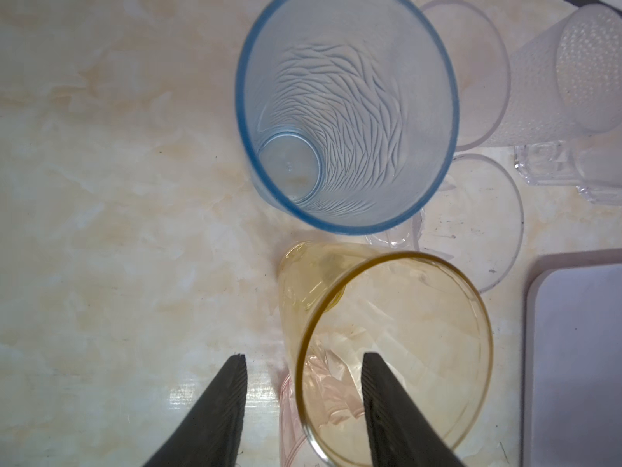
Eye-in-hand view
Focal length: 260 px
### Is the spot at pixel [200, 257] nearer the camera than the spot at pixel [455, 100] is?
nope

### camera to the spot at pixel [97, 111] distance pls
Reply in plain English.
About 18.3 cm from the camera.

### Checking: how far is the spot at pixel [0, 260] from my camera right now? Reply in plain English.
Roughly 17.6 cm from the viewpoint.

